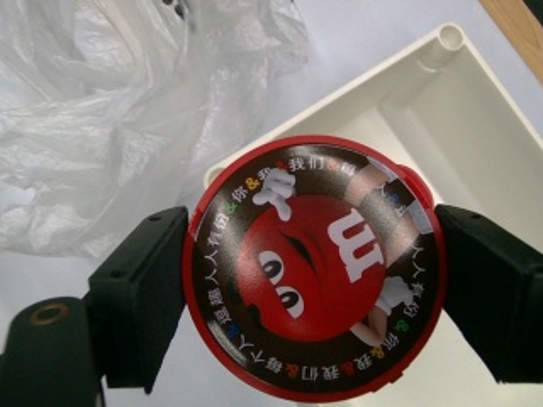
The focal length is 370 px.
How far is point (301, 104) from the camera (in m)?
0.30
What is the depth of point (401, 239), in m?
0.08
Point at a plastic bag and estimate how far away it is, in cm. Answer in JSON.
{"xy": [126, 80], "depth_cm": 27.8}
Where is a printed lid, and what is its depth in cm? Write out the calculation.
Location: (313, 255)
Opposite edges: (184, 268), (443, 268)
Apparent size = 443 − 184 = 259 px
True size ≈ 5.9 cm
Depth = focal length × true size / apparent size = 370 × 5.9 / 259 = 8.4 cm
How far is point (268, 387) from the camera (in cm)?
8.2
